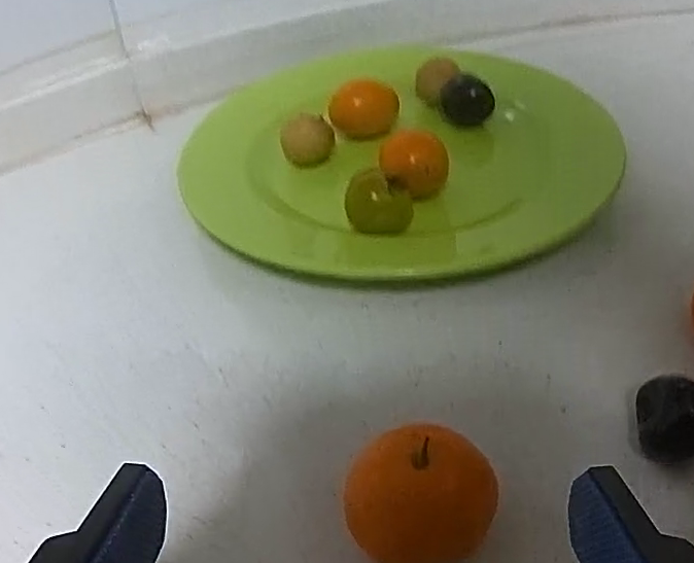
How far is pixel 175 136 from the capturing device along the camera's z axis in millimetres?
372

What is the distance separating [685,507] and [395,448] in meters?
0.093

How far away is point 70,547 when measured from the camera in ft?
0.275

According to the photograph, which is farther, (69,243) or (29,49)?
(29,49)

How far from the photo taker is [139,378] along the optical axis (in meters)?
0.225

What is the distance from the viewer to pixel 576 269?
9.68 inches

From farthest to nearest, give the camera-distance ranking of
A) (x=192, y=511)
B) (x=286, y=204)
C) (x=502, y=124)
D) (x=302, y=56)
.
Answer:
(x=302, y=56)
(x=502, y=124)
(x=286, y=204)
(x=192, y=511)

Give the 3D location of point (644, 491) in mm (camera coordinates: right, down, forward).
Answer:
(89, 63, 168)

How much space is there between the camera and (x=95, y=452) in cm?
20.1

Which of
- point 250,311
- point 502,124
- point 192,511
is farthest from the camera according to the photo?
point 502,124

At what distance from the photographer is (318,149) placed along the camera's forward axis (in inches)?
12.02

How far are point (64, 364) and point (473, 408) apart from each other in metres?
0.159

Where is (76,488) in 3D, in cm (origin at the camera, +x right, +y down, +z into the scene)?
(-9.1, 6.8, 19.0)

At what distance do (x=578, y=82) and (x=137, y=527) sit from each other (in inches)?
14.93

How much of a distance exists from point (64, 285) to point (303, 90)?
17.7cm

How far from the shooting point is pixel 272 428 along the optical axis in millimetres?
203

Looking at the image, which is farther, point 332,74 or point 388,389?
point 332,74

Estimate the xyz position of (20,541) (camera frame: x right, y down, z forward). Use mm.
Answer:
(-108, 84, 175)

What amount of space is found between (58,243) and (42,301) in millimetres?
44

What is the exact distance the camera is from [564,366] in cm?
20.9

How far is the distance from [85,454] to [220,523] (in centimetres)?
5.9

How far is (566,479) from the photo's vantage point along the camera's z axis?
6.92 inches

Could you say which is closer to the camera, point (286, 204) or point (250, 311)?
point (250, 311)
